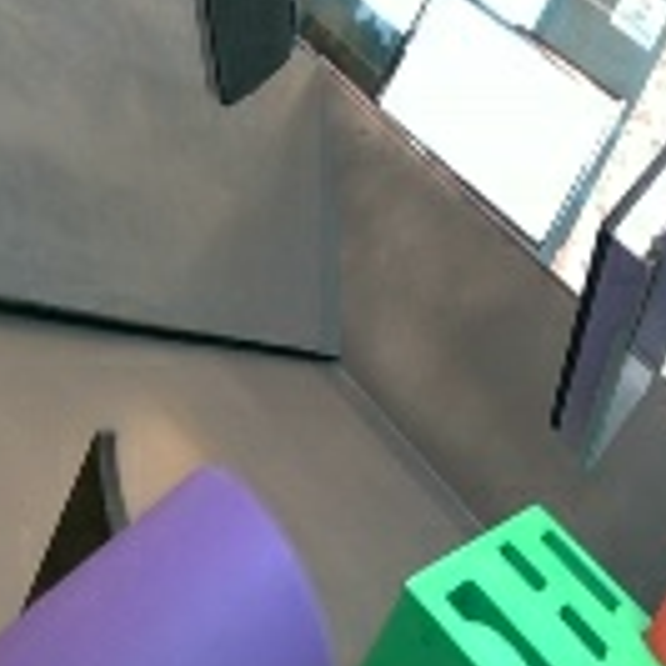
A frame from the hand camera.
| the spot at <187, 292> depth (from camera) | 0.499m |
| depth order the spot at <418, 603> vs the spot at <262, 227> - farther | the spot at <262, 227> |
| farther one between the spot at <262, 603> and the spot at <448, 513> | the spot at <448, 513> |
| direct distance the spot at <448, 513>–the spot at <383, 302> | 0.150m |
| the spot at <383, 302> depth | 0.642m |
| depth at the spot at <272, 553> | 0.150m |
